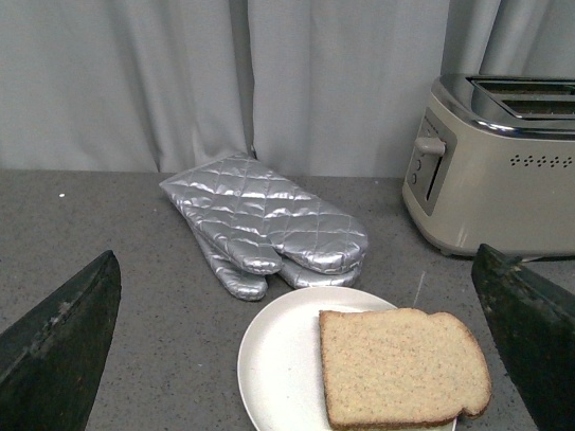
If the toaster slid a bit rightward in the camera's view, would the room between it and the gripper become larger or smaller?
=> Larger
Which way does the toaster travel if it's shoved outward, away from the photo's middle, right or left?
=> Right
